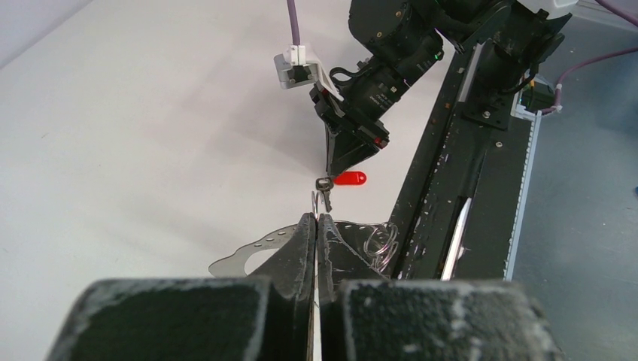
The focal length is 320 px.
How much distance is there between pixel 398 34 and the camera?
28.7 cm

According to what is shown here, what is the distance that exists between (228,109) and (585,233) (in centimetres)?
54.2

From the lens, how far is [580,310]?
1.244 ft

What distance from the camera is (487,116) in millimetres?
506

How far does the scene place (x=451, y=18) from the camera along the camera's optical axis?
298mm

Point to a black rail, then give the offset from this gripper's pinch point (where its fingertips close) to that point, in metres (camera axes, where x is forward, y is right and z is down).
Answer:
(466, 150), offset (0.336, 0.222, -0.065)

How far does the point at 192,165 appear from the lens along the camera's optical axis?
47.1 cm

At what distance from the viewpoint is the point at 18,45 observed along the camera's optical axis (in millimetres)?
573

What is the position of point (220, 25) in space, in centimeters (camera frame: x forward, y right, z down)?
(61.9, -19.2, -30.2)

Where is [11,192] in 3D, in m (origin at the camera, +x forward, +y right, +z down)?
(0.447, -0.431, 0.014)

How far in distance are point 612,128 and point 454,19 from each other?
1.307 ft

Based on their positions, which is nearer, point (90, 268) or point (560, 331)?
point (560, 331)

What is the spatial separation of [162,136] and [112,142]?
0.076m

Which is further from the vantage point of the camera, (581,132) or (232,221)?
(581,132)

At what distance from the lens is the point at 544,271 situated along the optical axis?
1.313ft

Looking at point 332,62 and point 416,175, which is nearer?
point 416,175

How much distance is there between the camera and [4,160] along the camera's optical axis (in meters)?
0.471

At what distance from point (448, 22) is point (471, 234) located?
26.2 centimetres
